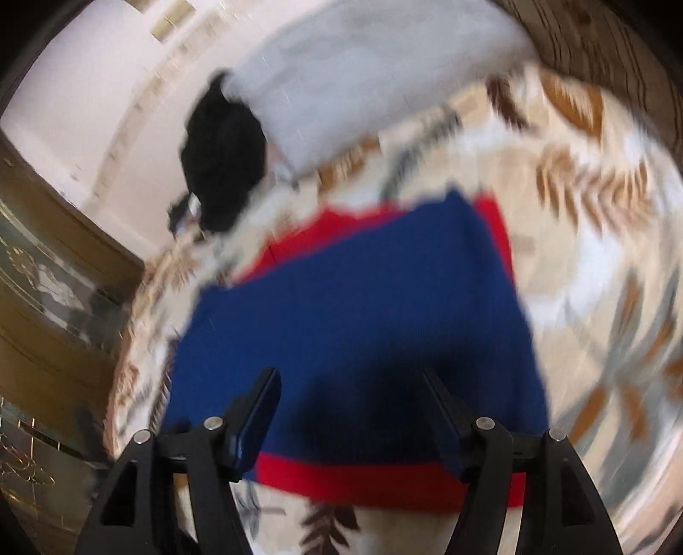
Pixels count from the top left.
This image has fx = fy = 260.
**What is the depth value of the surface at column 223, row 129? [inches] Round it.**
~19 in

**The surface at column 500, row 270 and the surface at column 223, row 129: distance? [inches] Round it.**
~26 in

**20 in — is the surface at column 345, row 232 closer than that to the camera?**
Yes

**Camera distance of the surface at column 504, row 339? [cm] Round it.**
~12 cm

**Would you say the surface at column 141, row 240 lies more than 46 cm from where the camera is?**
Yes

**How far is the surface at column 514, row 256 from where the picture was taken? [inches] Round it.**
~7 in

